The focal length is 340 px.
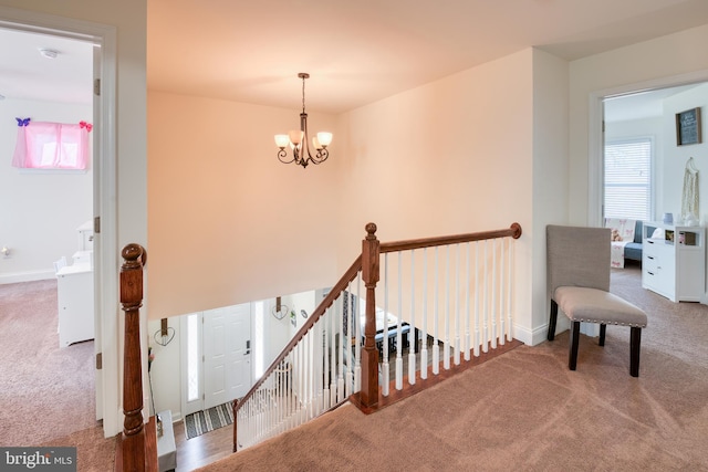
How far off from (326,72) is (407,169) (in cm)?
144

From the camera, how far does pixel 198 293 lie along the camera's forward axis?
14.3 feet

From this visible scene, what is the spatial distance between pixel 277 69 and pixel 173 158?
180cm

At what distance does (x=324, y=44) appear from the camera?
8.87ft

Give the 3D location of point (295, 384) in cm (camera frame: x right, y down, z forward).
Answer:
(-55, 141, 321)

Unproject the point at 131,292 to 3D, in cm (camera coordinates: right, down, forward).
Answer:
(-79, 20, 119)

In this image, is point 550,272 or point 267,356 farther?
point 267,356

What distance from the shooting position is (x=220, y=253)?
4.46 meters

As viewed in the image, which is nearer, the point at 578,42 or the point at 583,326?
the point at 578,42

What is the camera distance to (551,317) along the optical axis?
291 cm

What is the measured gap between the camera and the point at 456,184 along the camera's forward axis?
11.4 feet

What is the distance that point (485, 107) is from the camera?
10.2 ft

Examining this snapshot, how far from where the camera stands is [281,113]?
15.4 feet

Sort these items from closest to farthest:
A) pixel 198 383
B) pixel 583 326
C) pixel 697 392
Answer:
pixel 697 392
pixel 583 326
pixel 198 383

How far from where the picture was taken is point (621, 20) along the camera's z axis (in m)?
2.32

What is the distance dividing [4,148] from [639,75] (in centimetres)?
691

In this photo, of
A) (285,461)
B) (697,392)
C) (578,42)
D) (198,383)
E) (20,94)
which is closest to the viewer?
(285,461)

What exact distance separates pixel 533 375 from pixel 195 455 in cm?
538

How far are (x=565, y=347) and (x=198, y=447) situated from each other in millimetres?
5699

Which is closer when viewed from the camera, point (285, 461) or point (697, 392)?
point (285, 461)

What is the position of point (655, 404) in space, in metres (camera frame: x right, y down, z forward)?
(1.82, 1.01, 2.03)

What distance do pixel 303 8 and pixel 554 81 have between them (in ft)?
7.22

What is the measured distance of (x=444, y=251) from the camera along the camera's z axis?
3.59 meters
